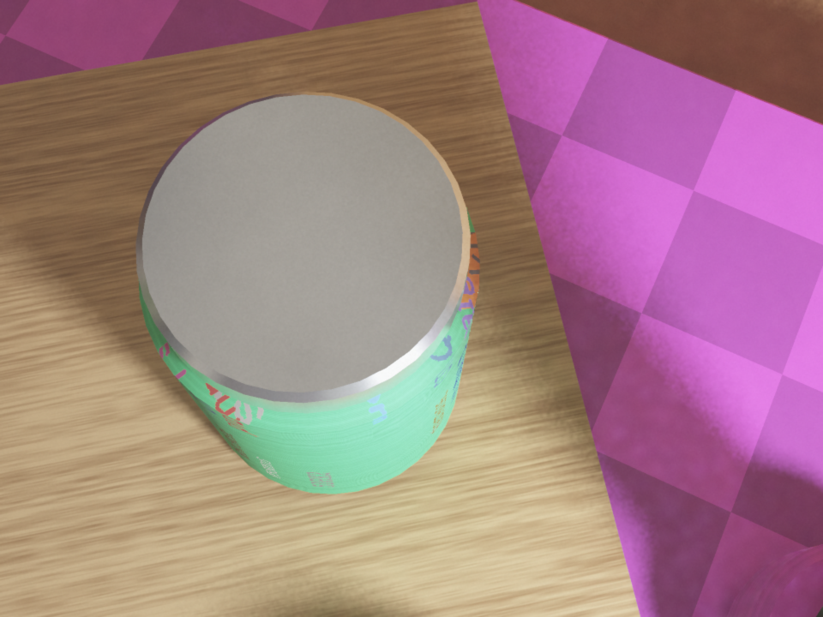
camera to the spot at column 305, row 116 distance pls ~27cm.
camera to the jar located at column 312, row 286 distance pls ~26cm.
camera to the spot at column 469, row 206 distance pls ~40cm.
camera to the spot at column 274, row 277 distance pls ~26cm.
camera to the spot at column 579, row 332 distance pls ~39cm.
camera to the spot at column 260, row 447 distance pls ~30cm.
